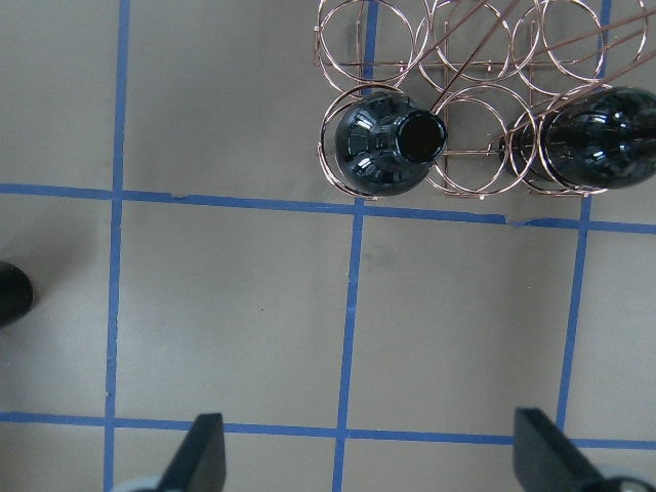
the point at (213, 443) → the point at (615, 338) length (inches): 20.1
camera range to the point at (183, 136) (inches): 18.6
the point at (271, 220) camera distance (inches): 19.1
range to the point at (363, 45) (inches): 18.6
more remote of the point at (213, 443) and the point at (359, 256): point at (359, 256)
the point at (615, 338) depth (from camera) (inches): 20.1
